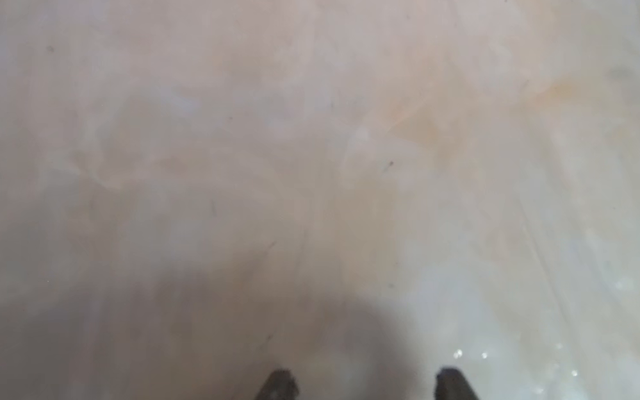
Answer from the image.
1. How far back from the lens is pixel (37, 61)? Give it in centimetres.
10.8 cm
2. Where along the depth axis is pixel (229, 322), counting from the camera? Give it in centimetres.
10.5 cm
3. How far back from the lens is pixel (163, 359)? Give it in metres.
0.102 m
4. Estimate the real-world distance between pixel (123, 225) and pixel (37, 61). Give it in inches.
1.7 in
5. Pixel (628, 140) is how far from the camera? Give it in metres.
0.136 m
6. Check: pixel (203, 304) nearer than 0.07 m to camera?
no
